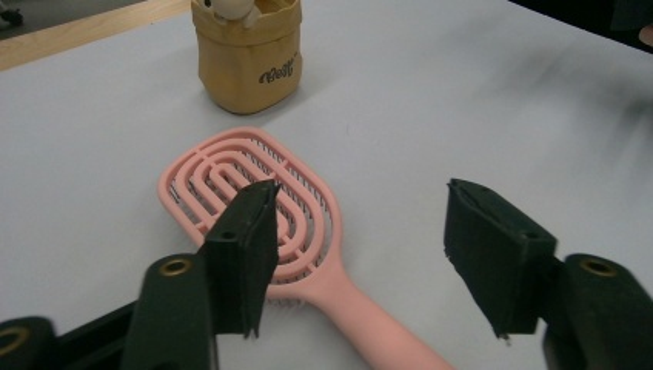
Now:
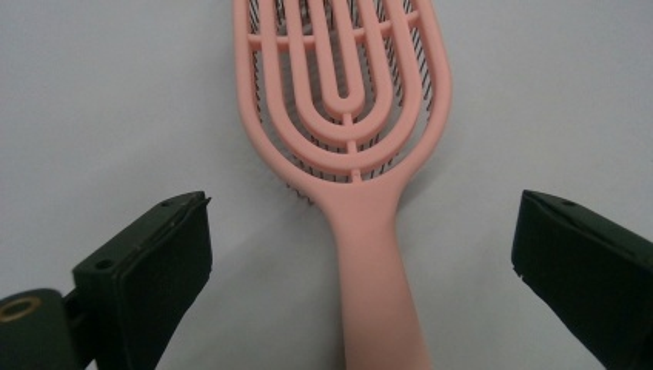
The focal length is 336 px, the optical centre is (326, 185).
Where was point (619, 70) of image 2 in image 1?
[484, 171]
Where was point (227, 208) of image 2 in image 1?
hidden
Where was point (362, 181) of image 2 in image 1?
[317, 267]
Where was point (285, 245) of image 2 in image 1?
[274, 324]
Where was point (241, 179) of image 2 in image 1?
hidden
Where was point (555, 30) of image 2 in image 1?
[439, 150]
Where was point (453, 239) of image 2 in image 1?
[393, 302]
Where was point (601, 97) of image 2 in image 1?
hidden
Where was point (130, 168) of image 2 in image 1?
hidden
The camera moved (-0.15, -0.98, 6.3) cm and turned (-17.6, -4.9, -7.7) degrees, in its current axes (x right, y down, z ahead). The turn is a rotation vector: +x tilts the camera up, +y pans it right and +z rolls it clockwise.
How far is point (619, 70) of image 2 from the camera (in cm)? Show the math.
In image 1: (484, 171)
Lens distortion: small
Without the rotation = (484, 171) rotated by (17.6, 4.9, 7.7) degrees = (538, 86)
Parallax in x = 538 - 619 = -81 px
Pixels from centre = 538 - 326 = 212 px
Depth = (focal length × move right - pixels from centre × move ahead) / parallax = (336 × (-0.15) - 212 × 6.3) / (-81) = (-50.4 - 1335.6) / (-81) = -1386 / (-81) = 17.1 cm
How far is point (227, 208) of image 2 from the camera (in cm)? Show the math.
In image 1: hidden, so can't triangulate
Estimated depth ≈ 13.3 cm
